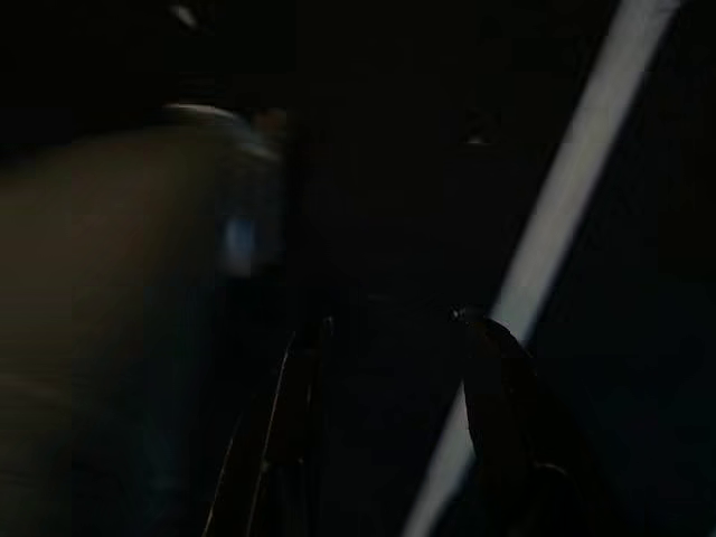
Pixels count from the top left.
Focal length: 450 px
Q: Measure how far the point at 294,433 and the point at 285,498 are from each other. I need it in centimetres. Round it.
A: 1 centimetre
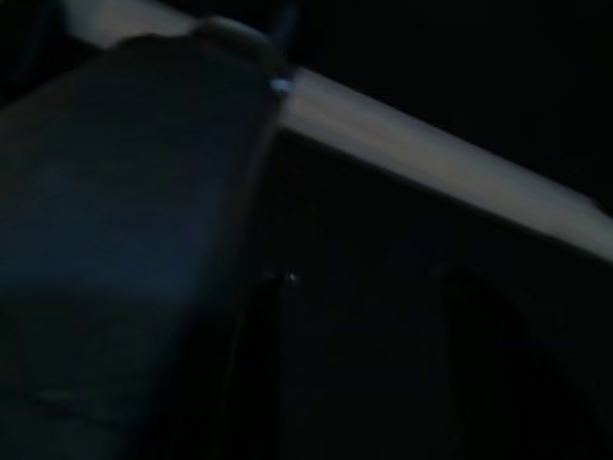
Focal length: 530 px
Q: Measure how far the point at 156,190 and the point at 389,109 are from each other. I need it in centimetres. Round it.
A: 48 centimetres
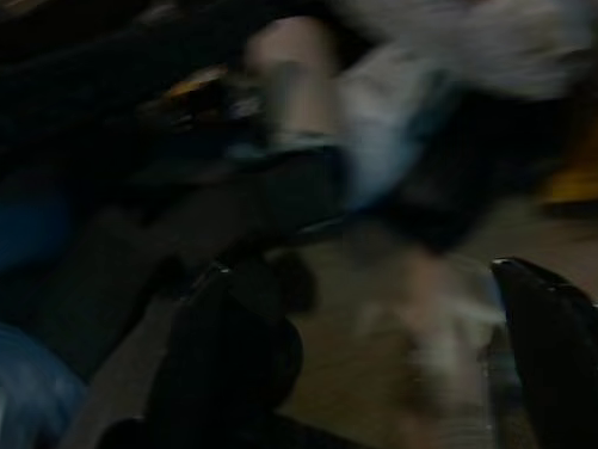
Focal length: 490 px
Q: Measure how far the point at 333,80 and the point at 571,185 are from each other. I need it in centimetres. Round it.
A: 12 centimetres
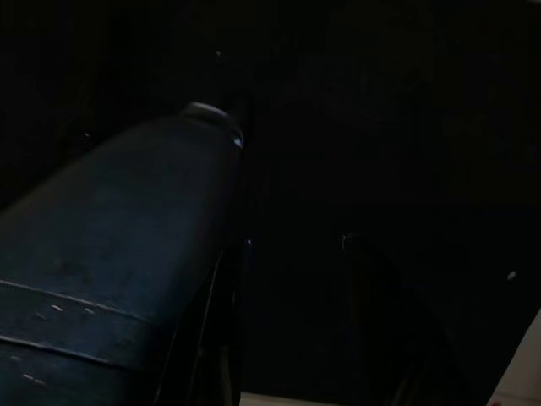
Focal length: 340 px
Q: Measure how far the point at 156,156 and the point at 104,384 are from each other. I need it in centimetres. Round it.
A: 8 centimetres
